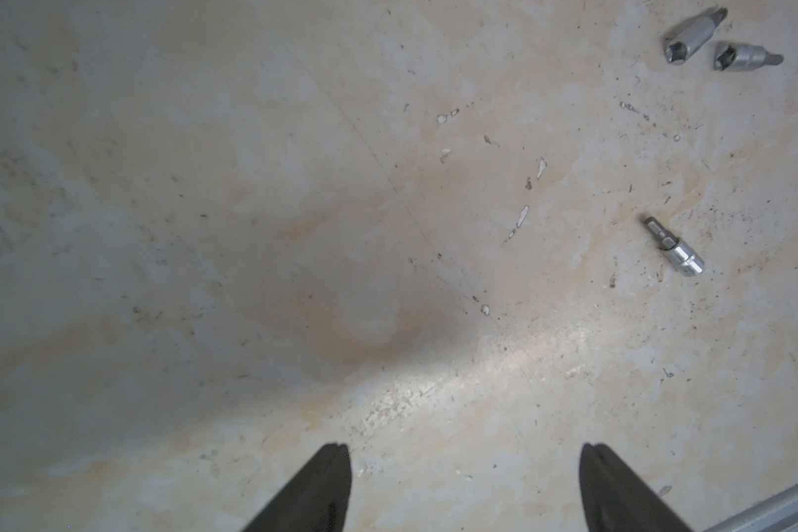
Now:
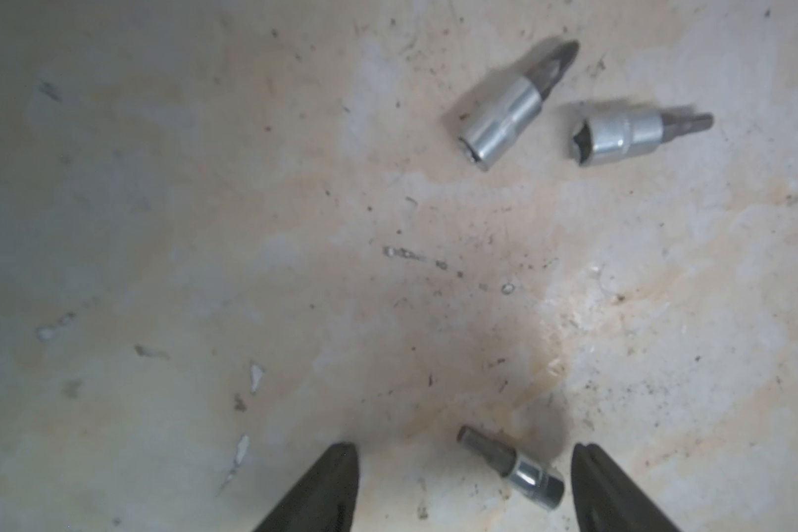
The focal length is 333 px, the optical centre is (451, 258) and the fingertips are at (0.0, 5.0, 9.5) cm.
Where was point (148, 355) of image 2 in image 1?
[489, 143]
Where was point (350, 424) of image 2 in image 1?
[583, 210]
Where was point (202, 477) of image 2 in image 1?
[495, 232]
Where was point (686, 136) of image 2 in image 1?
[768, 66]
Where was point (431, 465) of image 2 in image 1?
[622, 248]
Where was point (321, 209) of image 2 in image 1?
[594, 74]
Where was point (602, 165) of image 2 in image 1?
[730, 74]
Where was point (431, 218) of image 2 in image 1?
[645, 89]
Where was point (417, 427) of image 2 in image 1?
[618, 218]
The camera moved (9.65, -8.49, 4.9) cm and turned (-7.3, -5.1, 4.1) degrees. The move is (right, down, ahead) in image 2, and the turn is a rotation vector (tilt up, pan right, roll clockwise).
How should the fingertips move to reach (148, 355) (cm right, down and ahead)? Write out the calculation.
Same point in image 1: (489, 143)
Lens distortion: small
Without the rotation = (489, 143) rotated by (7.3, 5.1, -4.1) degrees = (512, 87)
Shift in x = 512 - 148 = 364 px
Pixels from centre = 512 - 451 = 61 px
Depth = (focal length * move right - pixels from centre * move ahead) / shift = (333 * 9.65 - 61 * 4.9) / 364 = (3213.45 - 298.9) / 364 = 2914.55 / 364 = 8.0 cm
Right of the camera = (x - centre x) * depth / focal length = (148 - 451) * 8.0 / 333 = -7.3 cm
Down from the camera = (y - centre y) * depth / focal length = (355 - 258) * 8.0 / 333 = 2.3 cm
From the fingertips = (right, down, depth) - fingertips = (-7.3, 2.3, 8.0) - (0.0, 5.0, 9.5) = (-7.3, -2.7, -1.5) cm
Would closing now pinch that exact spot? no
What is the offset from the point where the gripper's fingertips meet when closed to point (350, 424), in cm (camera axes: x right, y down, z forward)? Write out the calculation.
Same point in image 1: (583, 210)
Lens distortion: small
Without the rotation = (583, 210) rotated by (7.3, 5.1, -4.1) degrees = (618, 151)
Shift in y = 151 - 424 = -273 px
Pixels from centre = 151 - 258 = -107 px
Depth = (focal length * move down - pixels from centre * move ahead) / shift = (333 * (-8.49) - (-107) * 4.9) / (-273) = (-2827.17 - (-524.3)) / (-273) = -2302.87 / (-273) = 8.4 cm
Right of the camera ~ -2.6 cm
Down from the camera ~ 3.9 cm
From the fingertips = (right, down, depth) - fingertips = (-2.6, 3.9, 8.4) - (0.0, 5.0, 9.5) = (-2.6, -1.1, -1.1) cm
Would closing now pinch that exact spot? maybe
